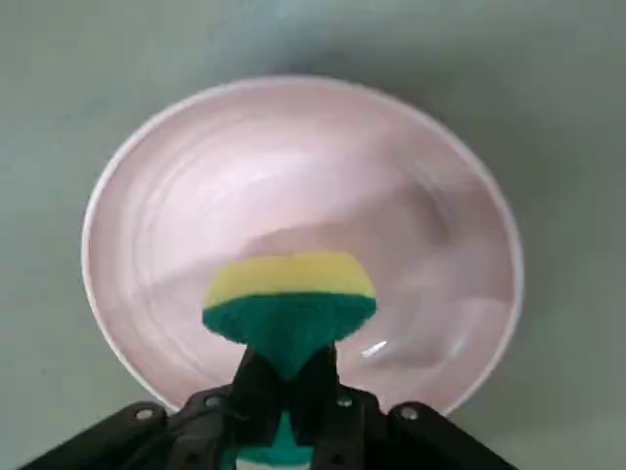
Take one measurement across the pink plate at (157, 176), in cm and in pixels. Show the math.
Real size: about 19.0 cm
Opposite edges: (82, 240), (520, 247)
Apparent size = sqrt((520 - 82)^2 + (247 - 240)^2) = 438 px
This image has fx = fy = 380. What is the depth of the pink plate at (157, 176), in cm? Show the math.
Depth = focal length * real size / apparent size = 380 * 19.0 / 438 = 16.5 cm
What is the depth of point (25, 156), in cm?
17.8
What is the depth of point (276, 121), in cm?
15.5
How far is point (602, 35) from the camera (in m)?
0.140
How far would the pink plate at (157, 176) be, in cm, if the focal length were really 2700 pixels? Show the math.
Depth = focal length * real size / apparent size = 2700 * 19.0 / 438 = 117.1 cm
